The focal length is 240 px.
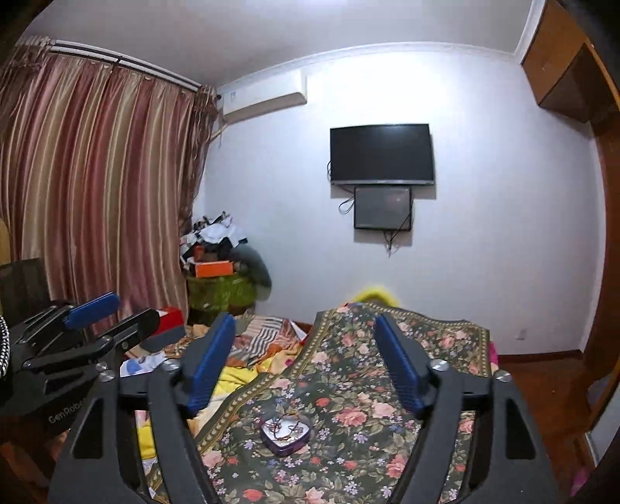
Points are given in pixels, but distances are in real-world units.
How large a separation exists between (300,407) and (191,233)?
6.228ft

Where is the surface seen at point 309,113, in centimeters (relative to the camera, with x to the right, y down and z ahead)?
(6.1, -116.1, 169.4)

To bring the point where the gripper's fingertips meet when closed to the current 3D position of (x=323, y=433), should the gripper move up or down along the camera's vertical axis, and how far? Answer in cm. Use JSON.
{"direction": "down", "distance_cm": 31.1}

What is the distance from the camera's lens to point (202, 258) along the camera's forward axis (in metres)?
1.69

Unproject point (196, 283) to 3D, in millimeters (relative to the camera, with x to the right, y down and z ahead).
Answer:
(-821, 208, 1732)

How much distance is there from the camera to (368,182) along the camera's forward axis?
59.72 inches

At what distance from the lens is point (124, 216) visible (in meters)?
1.43

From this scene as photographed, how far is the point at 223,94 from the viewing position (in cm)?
200.4

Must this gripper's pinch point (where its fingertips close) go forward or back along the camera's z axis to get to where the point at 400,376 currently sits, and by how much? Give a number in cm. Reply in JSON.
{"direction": "back", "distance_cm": 4.4}

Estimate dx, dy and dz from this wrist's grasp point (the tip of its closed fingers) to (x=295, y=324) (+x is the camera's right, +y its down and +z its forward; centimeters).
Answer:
(-3.7, 32.4, 110.5)

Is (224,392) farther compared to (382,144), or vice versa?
(382,144)

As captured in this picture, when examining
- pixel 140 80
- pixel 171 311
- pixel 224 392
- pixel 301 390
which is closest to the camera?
pixel 301 390

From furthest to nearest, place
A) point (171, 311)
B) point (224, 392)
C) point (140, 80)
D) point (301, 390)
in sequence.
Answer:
point (140, 80)
point (171, 311)
point (224, 392)
point (301, 390)

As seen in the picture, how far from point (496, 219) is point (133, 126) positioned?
110.97 inches

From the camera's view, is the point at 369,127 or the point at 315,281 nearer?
the point at 369,127

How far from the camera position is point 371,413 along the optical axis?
0.41 metres

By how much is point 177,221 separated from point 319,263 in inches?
49.07

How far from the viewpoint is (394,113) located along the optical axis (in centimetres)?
142.1

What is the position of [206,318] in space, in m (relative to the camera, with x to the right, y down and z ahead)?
(-0.763, 0.495, 1.775)

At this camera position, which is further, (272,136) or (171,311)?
(272,136)

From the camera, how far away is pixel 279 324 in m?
1.26

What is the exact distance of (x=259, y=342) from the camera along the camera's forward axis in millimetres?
1131

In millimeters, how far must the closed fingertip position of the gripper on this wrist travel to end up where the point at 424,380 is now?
73

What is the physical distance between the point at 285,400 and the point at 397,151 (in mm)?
1546

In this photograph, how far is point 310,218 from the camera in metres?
1.79

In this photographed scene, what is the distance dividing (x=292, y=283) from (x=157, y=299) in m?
1.10

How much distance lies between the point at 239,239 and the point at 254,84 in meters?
1.42
